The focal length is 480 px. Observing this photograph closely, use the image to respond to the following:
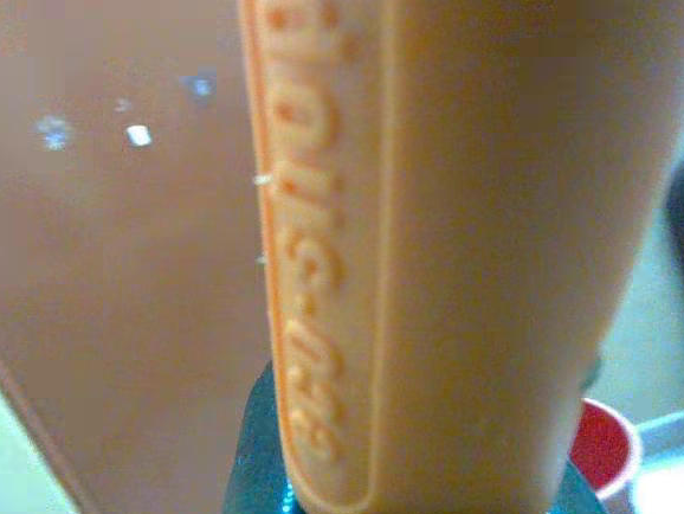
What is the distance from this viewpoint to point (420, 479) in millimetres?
62

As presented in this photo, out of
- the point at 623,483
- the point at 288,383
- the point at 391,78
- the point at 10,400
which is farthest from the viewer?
the point at 10,400

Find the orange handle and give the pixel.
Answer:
[449, 254]

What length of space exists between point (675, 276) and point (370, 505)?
3.365 feet

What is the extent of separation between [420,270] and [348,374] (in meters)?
0.018

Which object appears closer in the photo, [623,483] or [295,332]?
[295,332]

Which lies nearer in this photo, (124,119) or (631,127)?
(631,127)

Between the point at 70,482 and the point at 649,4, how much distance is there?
1.104 m

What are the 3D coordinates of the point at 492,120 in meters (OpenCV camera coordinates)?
(0.014, -0.012, 0.044)

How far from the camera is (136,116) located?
0.706 meters

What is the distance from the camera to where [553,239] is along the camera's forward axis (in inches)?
1.93

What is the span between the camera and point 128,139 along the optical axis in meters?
0.715

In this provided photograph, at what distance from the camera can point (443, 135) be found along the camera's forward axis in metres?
0.045

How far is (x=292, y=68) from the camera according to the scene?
48 mm

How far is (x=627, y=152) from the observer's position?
0.152ft

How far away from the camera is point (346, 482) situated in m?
0.066

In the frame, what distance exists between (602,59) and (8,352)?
98.8cm

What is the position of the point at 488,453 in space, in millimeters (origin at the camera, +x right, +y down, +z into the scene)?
(18, 25, 60)
